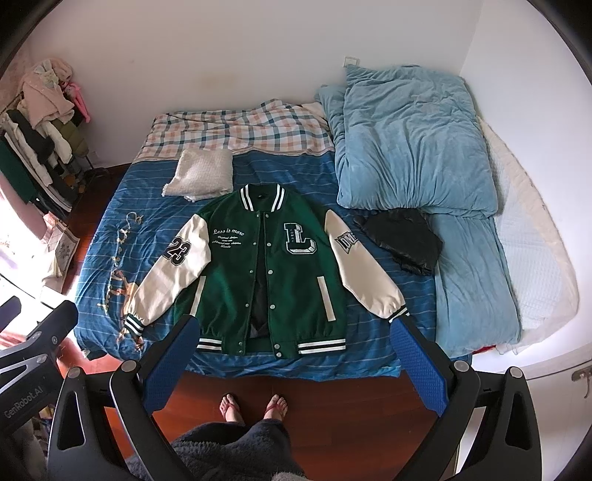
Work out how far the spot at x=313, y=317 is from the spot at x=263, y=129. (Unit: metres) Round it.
0.94m

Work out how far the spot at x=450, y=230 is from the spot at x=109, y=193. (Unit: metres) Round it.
2.19m

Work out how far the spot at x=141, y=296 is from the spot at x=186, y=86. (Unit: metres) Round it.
1.22m

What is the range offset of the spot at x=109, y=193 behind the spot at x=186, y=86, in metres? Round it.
0.32m

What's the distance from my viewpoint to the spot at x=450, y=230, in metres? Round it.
0.75m

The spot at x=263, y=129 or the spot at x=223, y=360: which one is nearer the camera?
the spot at x=223, y=360

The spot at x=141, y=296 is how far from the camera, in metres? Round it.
0.59m

